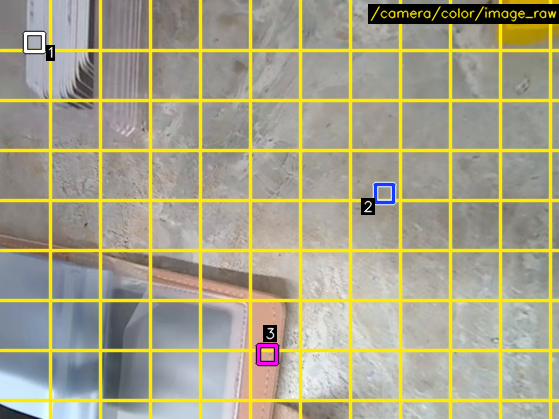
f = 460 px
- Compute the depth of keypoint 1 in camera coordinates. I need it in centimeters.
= 12.1
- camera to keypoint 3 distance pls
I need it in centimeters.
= 17.9
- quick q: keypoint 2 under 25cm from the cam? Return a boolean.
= true
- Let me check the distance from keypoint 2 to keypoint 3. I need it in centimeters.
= 7.2
